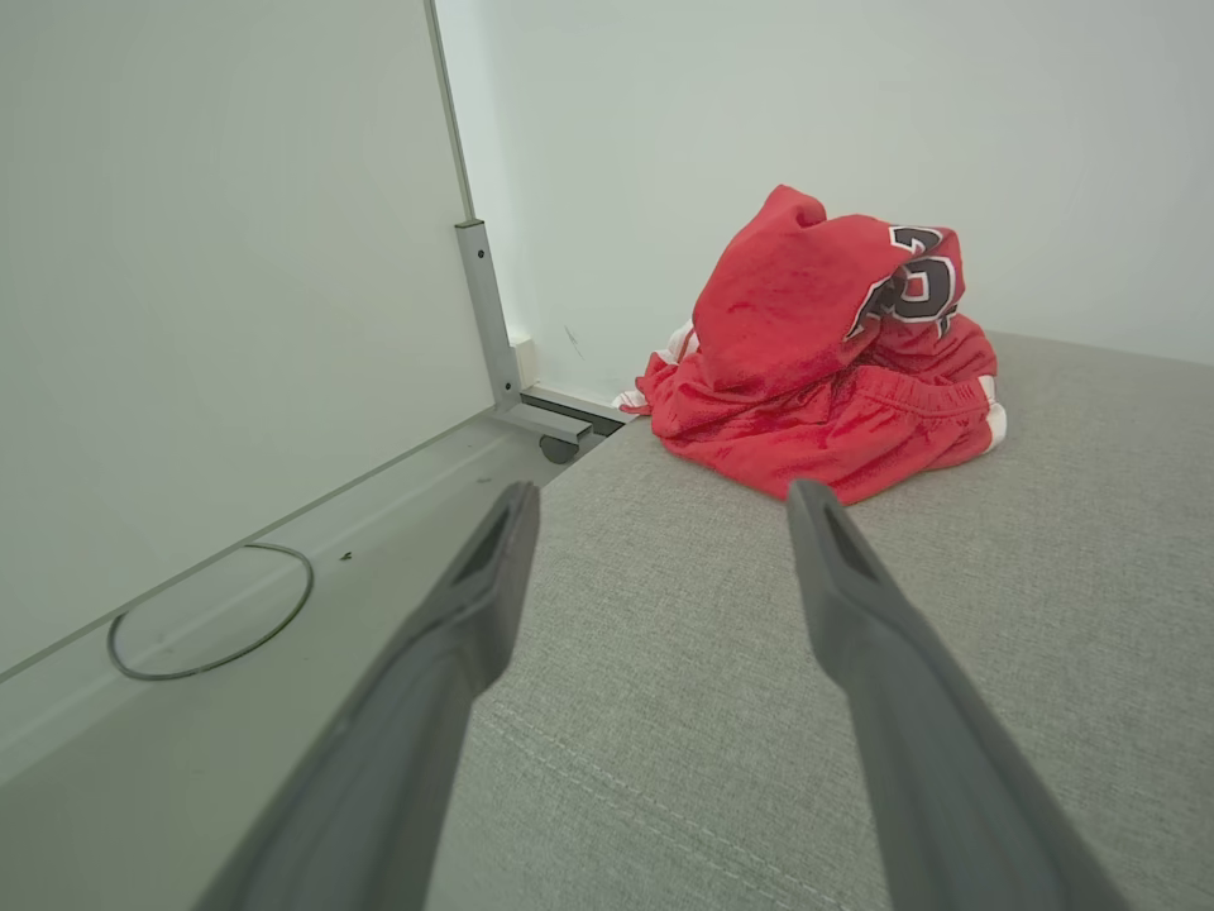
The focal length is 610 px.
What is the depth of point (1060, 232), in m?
0.589
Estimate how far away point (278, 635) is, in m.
0.745
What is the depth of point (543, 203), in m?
0.908
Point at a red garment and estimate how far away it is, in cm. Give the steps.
Location: (832, 387)
Opposite edges: (693, 318), (994, 398)
Apparent span = √((994 - 693)² + (398 - 318)²) = 311 px
Physical span ≈ 17.1 cm
Distance = focal length × physical span / apparent span = 610 × 17.1 / 311 = 33.5 cm
